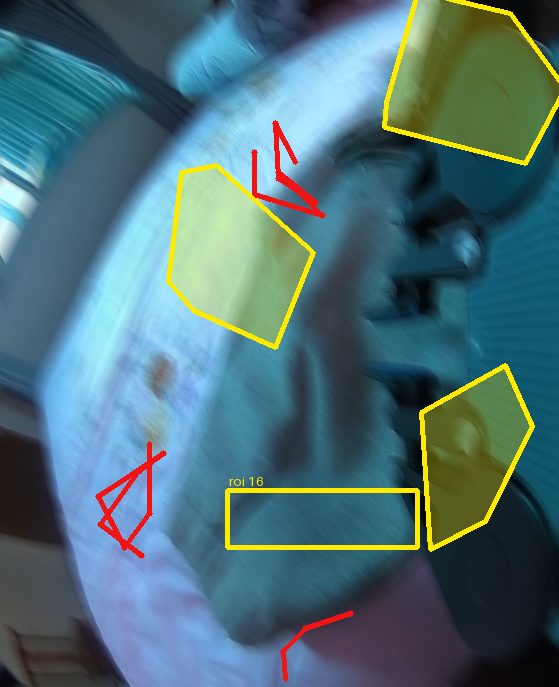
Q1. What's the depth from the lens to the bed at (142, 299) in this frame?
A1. 51.2 centimeters

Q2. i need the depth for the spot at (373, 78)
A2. 35.7 centimeters

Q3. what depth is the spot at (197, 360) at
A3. 33.7 centimeters

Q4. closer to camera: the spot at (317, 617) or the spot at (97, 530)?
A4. the spot at (317, 617)

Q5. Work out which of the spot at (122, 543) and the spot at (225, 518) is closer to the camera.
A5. the spot at (225, 518)

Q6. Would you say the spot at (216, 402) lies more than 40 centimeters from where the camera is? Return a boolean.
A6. false

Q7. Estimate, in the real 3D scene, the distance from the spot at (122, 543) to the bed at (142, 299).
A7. 39.3 centimeters

